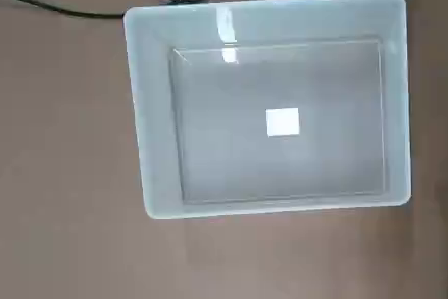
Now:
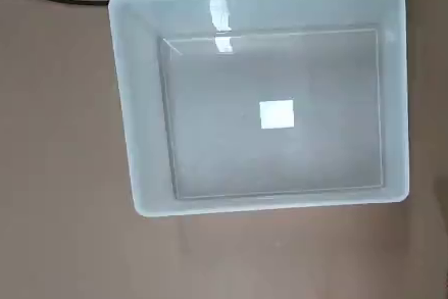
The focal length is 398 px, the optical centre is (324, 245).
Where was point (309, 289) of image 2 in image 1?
[313, 292]
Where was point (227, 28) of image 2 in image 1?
[233, 39]
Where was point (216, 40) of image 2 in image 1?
[224, 51]
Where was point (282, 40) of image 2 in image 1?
[287, 51]
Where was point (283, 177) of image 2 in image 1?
[288, 182]
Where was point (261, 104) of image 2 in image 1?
[268, 112]
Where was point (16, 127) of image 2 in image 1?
[34, 134]
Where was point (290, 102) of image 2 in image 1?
[295, 110]
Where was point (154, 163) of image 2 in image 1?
[164, 169]
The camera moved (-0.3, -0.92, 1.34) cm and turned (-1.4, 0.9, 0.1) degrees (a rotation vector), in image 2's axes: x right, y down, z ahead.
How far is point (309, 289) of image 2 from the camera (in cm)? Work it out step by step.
In image 1: (313, 292)
Lens distortion: small
With the camera's turn undone = (313, 292) rotated by (1.4, -0.9, -0.1) degrees = (307, 282)
Shift in y = 282 - 289 = -7 px, too small to triangulate
Depth by eye ≈ 58.0 cm
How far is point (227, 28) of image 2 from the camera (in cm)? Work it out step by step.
In image 1: (233, 39)
Lens distortion: small
With the camera's turn undone = (233, 39) rotated by (1.4, -0.9, -0.1) degrees = (225, 26)
Shift in x = 225 - 227 = -2 px, too small to triangulate
Depth by eye ≈ 52.2 cm
